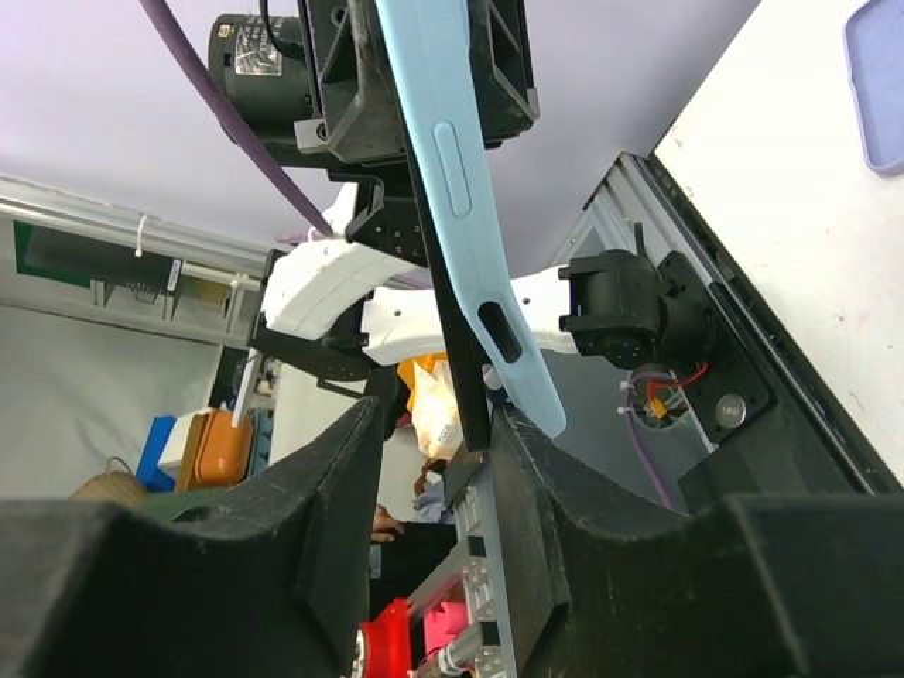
How big is the gap between the gripper tips and the light blue case located at <428, 36>? Use centimeters. Reply in plain English.
The fingertips are 9.2cm from the light blue case located at <428, 36>.
